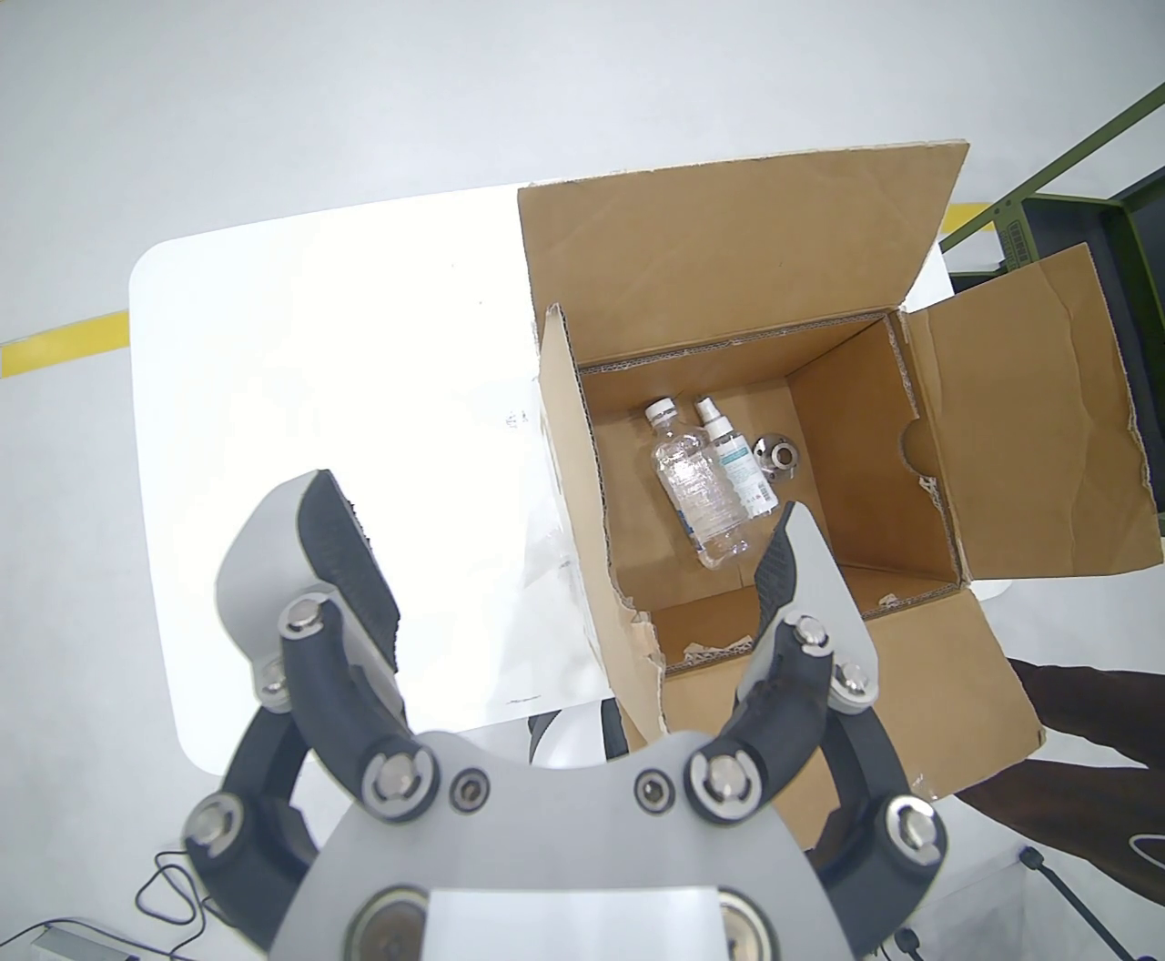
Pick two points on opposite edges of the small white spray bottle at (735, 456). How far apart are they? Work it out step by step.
Physical size ≈ 13.9 cm
Edges: (705, 398), (767, 515)
Size in the image = √((767 − 705)² + (515 − 398)²) = 132 px
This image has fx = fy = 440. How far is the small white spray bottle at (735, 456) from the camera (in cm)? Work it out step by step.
Distance from the camera = focal length × physical size / size in the image = 440 × 13.9 / 132 = 46.3 cm
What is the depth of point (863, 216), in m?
0.284
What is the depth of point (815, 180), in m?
0.259
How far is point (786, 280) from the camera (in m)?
0.310
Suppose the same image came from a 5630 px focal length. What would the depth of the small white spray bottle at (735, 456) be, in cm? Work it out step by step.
Distance from the camera = focal length × physical size / size in the image = 5630 × 13.9 / 132 = 592.9 cm
